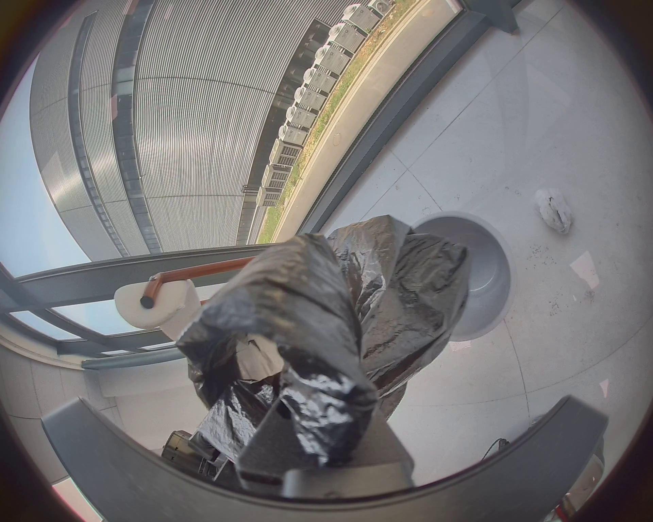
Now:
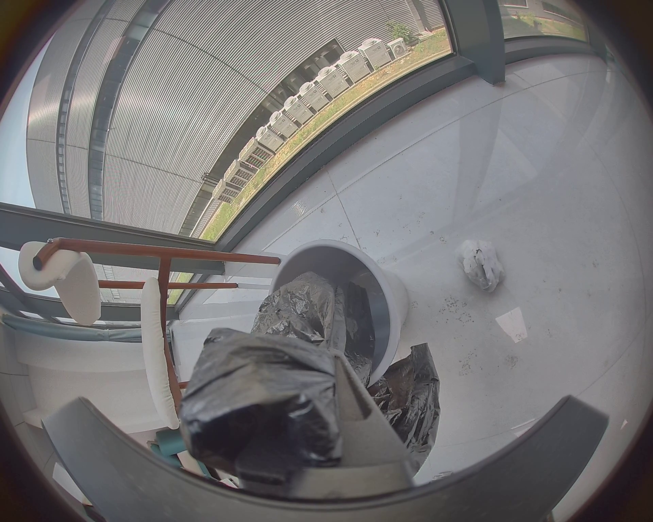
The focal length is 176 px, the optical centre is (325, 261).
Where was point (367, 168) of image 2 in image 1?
[430, 138]
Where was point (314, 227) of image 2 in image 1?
[393, 205]
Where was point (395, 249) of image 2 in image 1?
[478, 210]
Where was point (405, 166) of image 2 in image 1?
[465, 130]
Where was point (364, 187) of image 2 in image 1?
[433, 157]
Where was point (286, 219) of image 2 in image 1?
[361, 204]
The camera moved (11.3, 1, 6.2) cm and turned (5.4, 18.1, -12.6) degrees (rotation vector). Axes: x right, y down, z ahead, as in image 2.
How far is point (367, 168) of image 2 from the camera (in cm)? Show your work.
Same point in image 1: (430, 138)
Lens distortion: too large to triangulate
Depth by eye ≈ 48.6 cm
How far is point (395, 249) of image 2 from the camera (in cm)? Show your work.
Same point in image 1: (478, 210)
Lens distortion: too large to triangulate
Depth by eye ≈ 42.2 cm
